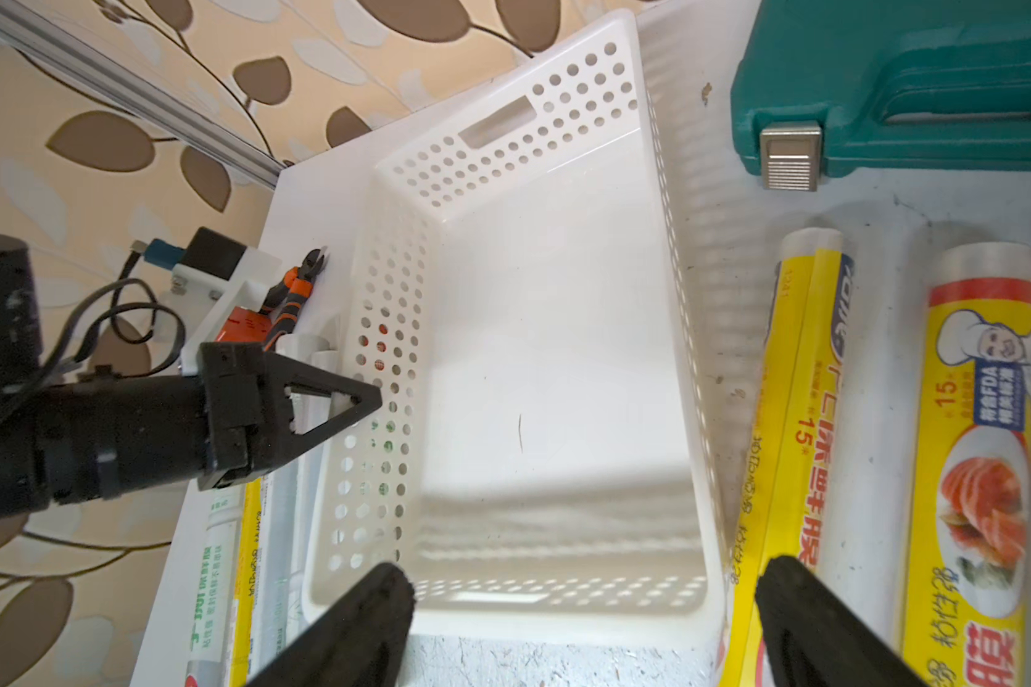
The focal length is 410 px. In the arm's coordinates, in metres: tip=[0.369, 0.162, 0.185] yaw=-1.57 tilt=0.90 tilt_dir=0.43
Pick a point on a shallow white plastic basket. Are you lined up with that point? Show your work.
Shallow white plastic basket: at (524, 476)
Where the gripper would land if lowered straight down: (711, 541)
Gap right in the image ≈ -0.128 m
Gap up in the image ≈ 0.036 m
Image right, in the arm's axes = (cos(yaw), sin(yaw)) = (cos(-1.57), sin(-1.57)) = (0.001, -1.000)
Image up, in the arm's axes = (-sin(yaw), cos(yaw)) = (1.000, 0.001)
Move = gap right × image right + gap up × image up = -0.128 × (0.001, -1.000) + 0.036 × (1.000, 0.001) = (0.036, 0.128) m
Goal = tip + move = (0.369, 0.162) + (0.036, 0.128) = (0.405, 0.290) m
Distance to move = √(0.036² + 0.128²) = 0.133 m
Lined up (within 0.02 m)? 0.133 ≥ 0.02, so no
